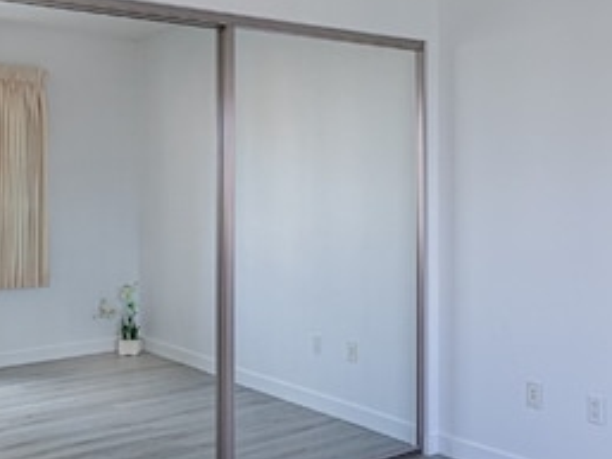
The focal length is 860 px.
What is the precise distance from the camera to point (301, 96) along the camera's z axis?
4.11m

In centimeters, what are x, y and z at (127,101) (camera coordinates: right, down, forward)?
(-75, -53, 378)

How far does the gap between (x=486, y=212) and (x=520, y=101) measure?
55 centimetres

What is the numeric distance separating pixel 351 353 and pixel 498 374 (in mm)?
749

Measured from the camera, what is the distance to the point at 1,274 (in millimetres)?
3481

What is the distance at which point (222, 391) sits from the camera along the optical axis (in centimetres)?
375

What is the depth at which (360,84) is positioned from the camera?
171 inches

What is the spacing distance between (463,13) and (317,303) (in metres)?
1.60

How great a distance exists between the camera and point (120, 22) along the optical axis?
3588 mm

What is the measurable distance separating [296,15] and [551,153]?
1290mm

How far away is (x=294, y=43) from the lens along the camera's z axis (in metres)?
4.03

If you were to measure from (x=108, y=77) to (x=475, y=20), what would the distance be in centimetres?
178

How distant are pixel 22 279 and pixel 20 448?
695mm

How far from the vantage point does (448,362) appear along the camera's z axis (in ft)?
14.5

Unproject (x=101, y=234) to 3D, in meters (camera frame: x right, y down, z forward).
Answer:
(-0.86, 0.03, 3.73)

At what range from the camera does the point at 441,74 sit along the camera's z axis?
4.49 meters

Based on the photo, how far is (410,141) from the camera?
14.7ft

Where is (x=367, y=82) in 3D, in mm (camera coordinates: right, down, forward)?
(315, -718, 4363)
